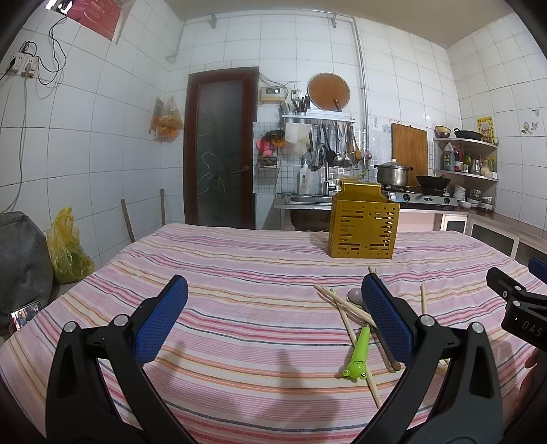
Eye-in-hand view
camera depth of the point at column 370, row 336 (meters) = 0.205
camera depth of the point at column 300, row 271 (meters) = 0.385
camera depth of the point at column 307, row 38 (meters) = 1.423
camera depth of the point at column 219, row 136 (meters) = 1.684
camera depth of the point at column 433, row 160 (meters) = 1.615
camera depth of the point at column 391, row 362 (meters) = 0.156
